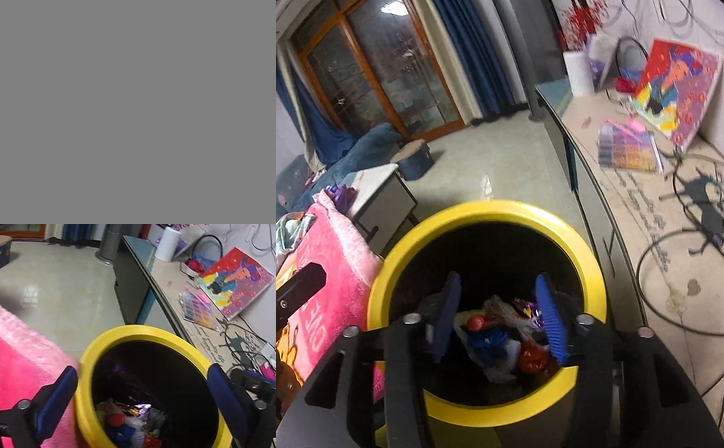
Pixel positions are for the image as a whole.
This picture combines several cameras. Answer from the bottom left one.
**Question:** How far back from the lens is the yellow bin located at column 111, row 335?
A. 150.9 centimetres
B. 27.9 centimetres
C. 86.0 centimetres
D. 49.0 centimetres
**Answer:** B.

**Question:** If I'm looking through this camera, how far away is the spot at column 111, row 267?
A. 103.9 centimetres
B. 64.8 centimetres
C. 166.5 centimetres
**Answer:** C.

**Question:** Quick one: the spot at column 165, row 242 nearer the lens than the spot at column 212, row 433?
A. No
B. Yes
**Answer:** A.

**Question:** I'm wondering how far the spot at column 111, row 267 is from the yellow bin located at column 111, row 335.
A. 155.8 centimetres
B. 289.5 centimetres
**Answer:** A.

